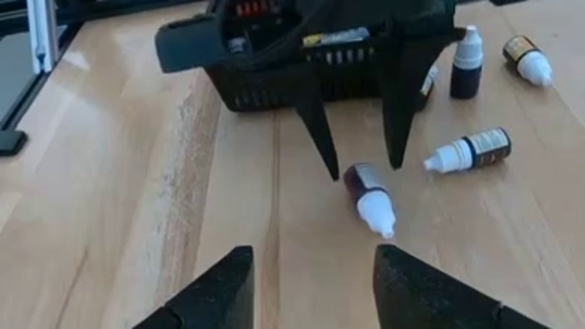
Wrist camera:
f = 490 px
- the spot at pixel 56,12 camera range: 556 millimetres.
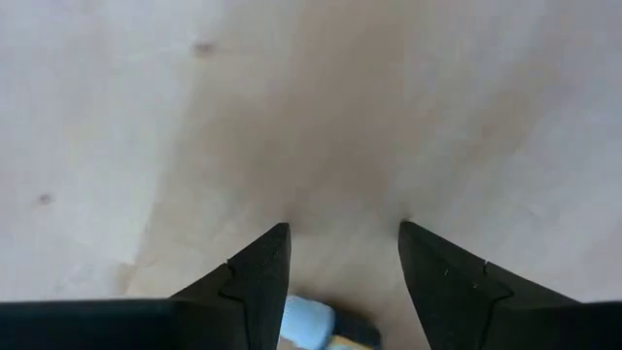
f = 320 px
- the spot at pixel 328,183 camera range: 94 millimetres.
